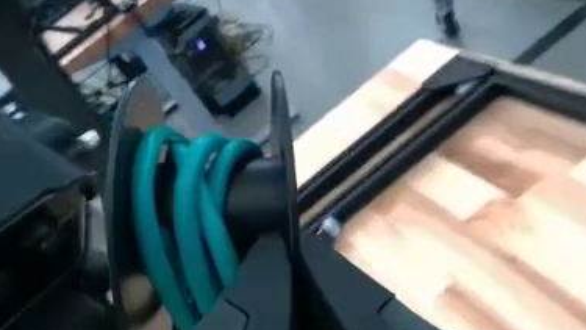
distance camera point (289, 66)
Use m.
Answer:
about 2.72m
Which has the larger depth value, point (261, 182) or point (199, 58)?
Answer:
point (199, 58)
Let me know the depth of point (508, 144). Use m.
Answer:
about 0.51m
Measure how much further back point (291, 24) is relative to point (86, 285). Use m.
Answer:
about 2.97m
Depth to point (377, 10), please. Use m.
Answer:
about 2.67m
